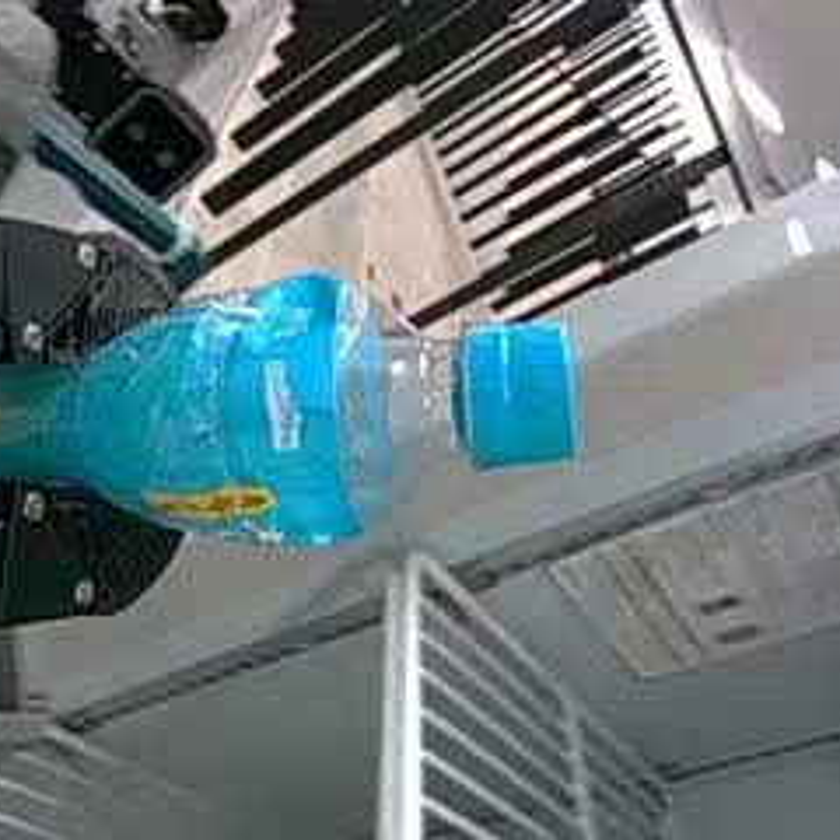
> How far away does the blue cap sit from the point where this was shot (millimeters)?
112mm
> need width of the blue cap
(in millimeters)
17mm
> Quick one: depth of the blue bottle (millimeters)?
109mm
